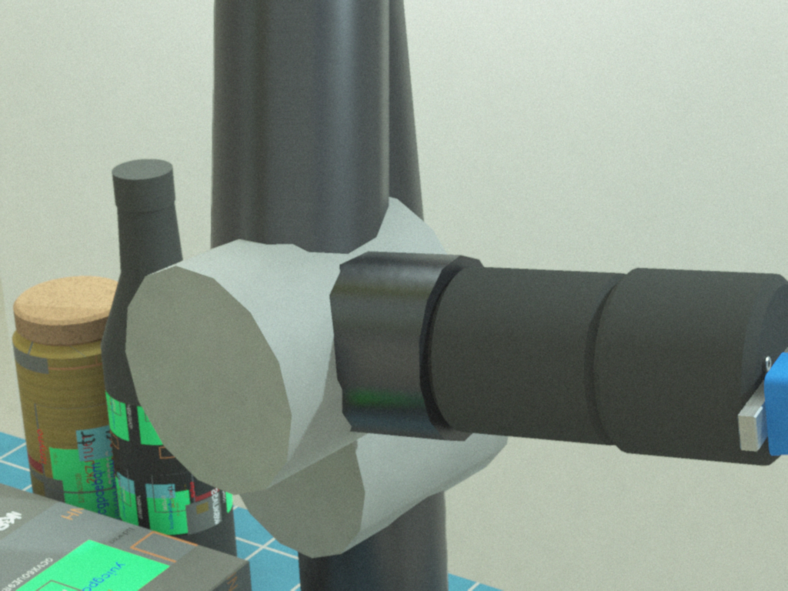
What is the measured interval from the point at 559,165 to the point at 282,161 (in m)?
0.47

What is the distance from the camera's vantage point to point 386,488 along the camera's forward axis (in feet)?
2.62

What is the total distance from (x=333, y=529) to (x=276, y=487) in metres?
0.04

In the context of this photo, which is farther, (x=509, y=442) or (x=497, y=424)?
(x=509, y=442)

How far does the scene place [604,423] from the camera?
0.65 m

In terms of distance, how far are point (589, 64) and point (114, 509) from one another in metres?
0.37

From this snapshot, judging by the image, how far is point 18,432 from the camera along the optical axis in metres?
2.82

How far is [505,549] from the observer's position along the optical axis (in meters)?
1.28

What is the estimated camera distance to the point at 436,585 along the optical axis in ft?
2.83

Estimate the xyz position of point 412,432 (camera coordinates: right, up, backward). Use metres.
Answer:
(0.007, -0.050, -0.692)

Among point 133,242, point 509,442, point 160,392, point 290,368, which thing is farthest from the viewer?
point 509,442

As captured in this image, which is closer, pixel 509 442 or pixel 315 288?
pixel 315 288

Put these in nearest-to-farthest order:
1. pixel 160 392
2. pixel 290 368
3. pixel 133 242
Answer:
pixel 290 368, pixel 160 392, pixel 133 242

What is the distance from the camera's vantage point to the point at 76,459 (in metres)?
1.02

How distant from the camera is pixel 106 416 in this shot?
1.01m

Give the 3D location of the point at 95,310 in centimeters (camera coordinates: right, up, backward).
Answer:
(-15.6, -0.8, -99.9)

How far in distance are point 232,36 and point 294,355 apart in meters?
0.13

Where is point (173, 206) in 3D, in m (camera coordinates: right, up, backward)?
(-0.109, 0.044, -0.946)

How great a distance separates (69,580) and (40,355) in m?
0.13

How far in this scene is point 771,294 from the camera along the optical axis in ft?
2.06

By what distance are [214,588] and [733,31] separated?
1.370 feet

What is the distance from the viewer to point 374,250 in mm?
712
